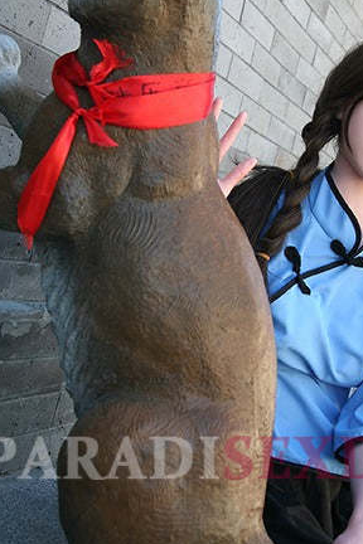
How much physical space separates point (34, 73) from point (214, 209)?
93 centimetres

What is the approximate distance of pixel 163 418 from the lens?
1391mm

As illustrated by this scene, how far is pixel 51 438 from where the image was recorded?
8.54 ft

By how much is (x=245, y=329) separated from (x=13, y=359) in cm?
102

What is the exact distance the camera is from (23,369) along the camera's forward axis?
2367 millimetres

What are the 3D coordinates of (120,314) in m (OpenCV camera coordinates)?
(-0.09, 0.06, 1.41)

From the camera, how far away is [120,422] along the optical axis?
4.54 ft

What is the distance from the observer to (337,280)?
1.95m

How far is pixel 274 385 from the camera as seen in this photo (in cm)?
151

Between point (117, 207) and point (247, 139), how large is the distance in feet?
7.07

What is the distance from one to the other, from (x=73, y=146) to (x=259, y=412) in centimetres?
52

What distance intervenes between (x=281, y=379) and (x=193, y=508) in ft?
1.97

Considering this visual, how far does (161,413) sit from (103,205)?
34 centimetres

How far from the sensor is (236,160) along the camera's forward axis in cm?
346

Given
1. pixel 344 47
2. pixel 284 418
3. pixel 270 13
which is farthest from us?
pixel 344 47

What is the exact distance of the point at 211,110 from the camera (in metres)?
1.50

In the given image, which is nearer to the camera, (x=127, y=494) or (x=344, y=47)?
(x=127, y=494)

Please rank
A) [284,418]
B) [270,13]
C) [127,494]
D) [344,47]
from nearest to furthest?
1. [127,494]
2. [284,418]
3. [270,13]
4. [344,47]

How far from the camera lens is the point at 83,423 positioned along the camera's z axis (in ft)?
4.63

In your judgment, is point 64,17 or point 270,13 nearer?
point 64,17

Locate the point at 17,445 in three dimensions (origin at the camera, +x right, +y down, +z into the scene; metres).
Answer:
(-0.43, 0.45, 2.43)

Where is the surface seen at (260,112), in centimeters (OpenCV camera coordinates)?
(31, -63, 354)

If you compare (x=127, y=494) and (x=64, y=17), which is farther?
(x=64, y=17)
